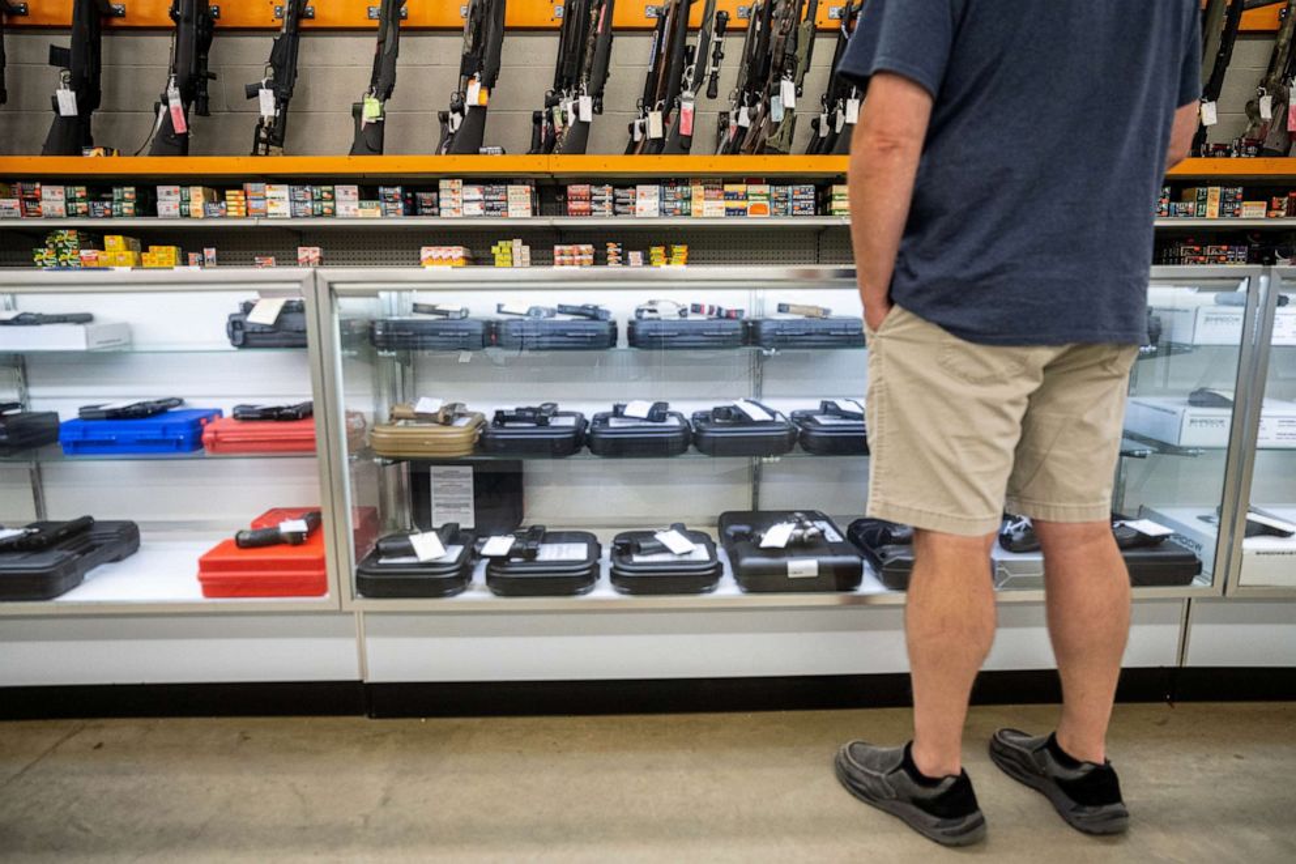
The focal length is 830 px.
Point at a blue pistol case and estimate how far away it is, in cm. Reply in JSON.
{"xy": [139, 433], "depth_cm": 170.7}
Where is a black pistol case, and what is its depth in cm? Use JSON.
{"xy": [789, 560], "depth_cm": 159.0}
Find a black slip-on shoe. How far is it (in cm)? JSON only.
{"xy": [911, 794], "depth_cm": 130.8}
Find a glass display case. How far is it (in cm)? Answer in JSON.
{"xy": [698, 443], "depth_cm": 177.1}
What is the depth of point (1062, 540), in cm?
126.3
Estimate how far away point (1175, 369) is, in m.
1.711
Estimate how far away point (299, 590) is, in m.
1.578
